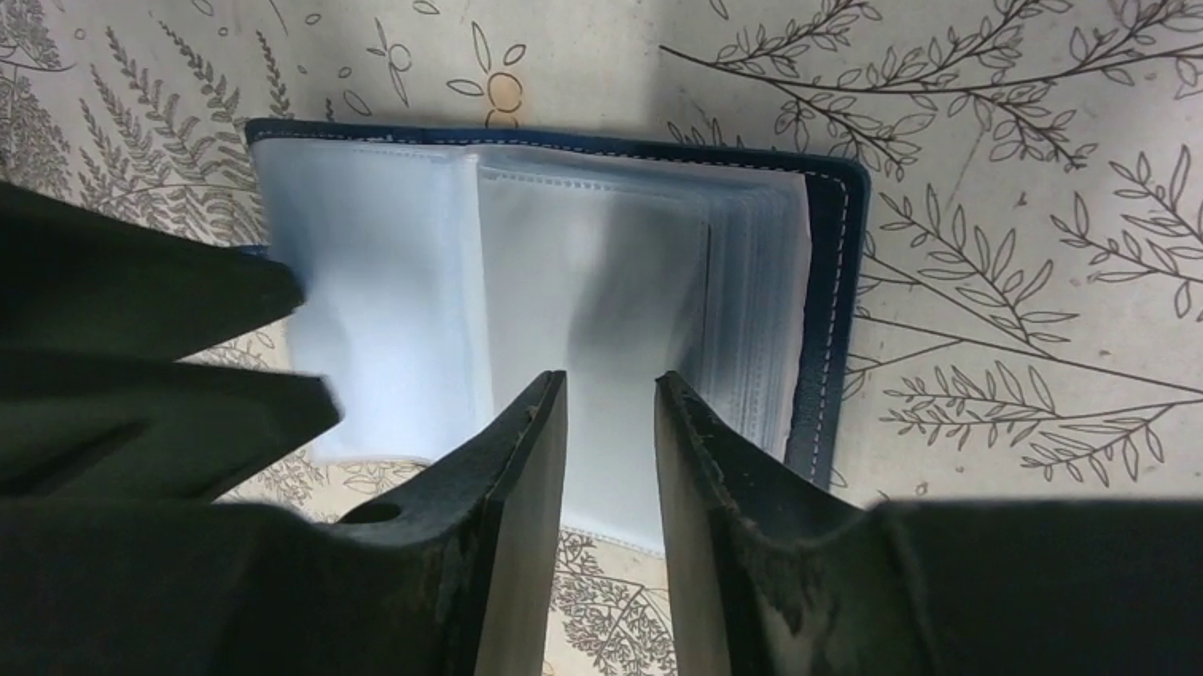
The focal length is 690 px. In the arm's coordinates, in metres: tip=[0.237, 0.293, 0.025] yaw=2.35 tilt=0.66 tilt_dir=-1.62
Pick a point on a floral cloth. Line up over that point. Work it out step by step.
Floral cloth: at (1030, 59)
Going straight down, the gripper lands at: (634, 362)
Error right in the picture ≈ 0.066 m
Error up in the picture ≈ 0.068 m
Picture right, in the arm's axes = (cos(yaw), sin(yaw)) = (cos(2.35), sin(2.35)) = (-0.703, 0.711)
Picture up, in the arm's axes = (-sin(yaw), cos(yaw)) = (-0.711, -0.703)
Move = error right × picture right + error up × picture up = 0.066 × (-0.703, 0.711) + 0.068 × (-0.711, -0.703) = (-0.095, -0.001) m
New position = tip + move = (0.237, 0.293) + (-0.095, -0.001) = (0.142, 0.292) m
Length of the move = √((-0.095)² + (-0.001)²) = 0.095 m
Already lined up (within 0.02 m)? 0.095 ≥ 0.02, so no
